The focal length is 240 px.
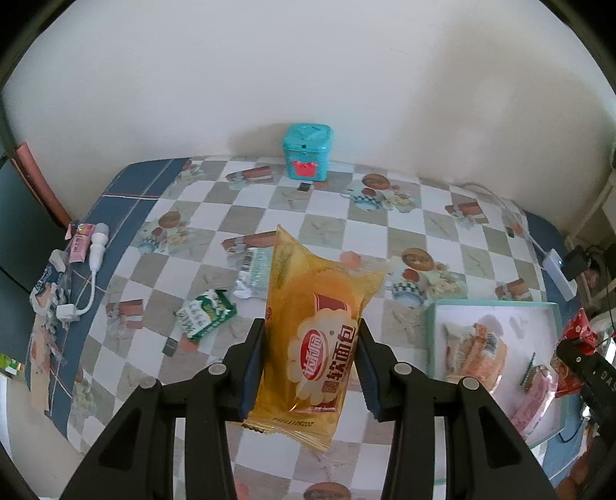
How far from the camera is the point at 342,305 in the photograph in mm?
97

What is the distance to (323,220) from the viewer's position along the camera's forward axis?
1.211 ft

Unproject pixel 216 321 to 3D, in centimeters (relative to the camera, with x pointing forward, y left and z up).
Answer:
(27.0, 11.1, -7.0)

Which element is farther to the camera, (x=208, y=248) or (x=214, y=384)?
(x=208, y=248)

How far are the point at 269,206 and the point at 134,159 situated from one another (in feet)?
1.684

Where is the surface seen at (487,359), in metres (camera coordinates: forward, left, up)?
(0.185, -0.196, -0.103)

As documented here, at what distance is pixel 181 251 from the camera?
13.66 inches

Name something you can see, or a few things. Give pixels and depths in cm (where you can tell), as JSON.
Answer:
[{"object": "pink sachet", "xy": [79, 244]}, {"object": "white cabled plug", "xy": [98, 245]}, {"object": "green packet", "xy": [206, 312], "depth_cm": 26.7}, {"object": "white tray", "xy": [554, 308]}, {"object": "yellow bread packet", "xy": [308, 339], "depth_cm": 8.9}, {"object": "teal tin", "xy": [307, 151], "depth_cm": 35.4}]

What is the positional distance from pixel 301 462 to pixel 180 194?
499 millimetres

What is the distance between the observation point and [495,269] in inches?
12.23

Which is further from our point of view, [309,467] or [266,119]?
[266,119]

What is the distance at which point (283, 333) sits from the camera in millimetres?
93

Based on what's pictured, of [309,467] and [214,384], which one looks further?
[309,467]

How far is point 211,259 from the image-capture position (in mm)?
337

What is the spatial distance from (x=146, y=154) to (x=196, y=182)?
0.264 m

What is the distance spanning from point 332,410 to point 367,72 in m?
0.436

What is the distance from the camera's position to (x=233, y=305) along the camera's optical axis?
0.294m

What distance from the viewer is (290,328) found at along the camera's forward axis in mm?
91
